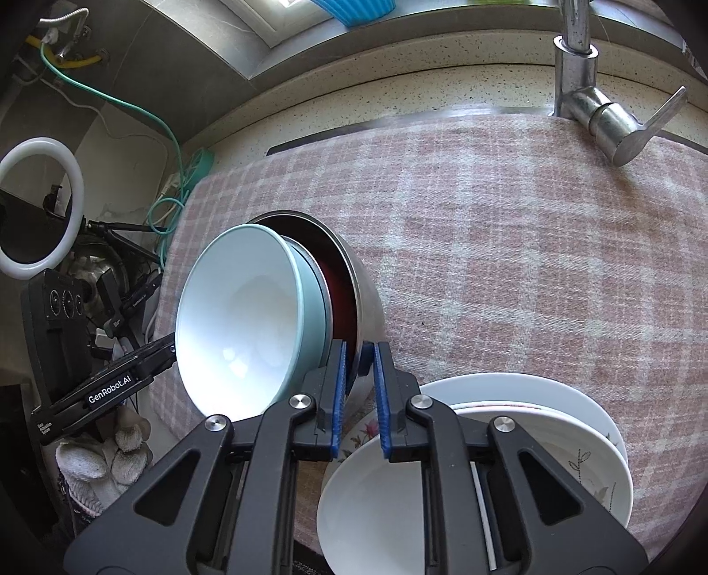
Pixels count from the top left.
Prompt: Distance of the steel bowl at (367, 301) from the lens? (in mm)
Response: 125 mm from the camera.

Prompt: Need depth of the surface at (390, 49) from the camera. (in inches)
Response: Estimated at 10.0 in.

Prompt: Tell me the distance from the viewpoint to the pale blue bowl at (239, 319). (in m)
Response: I'd estimate 0.159 m.

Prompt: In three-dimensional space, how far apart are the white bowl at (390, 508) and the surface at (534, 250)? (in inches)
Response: Roughly 7.5 in in a straight line.

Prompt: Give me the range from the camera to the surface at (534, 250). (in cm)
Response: The depth is 14.8 cm.

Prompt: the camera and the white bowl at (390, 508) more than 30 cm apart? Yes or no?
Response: No.

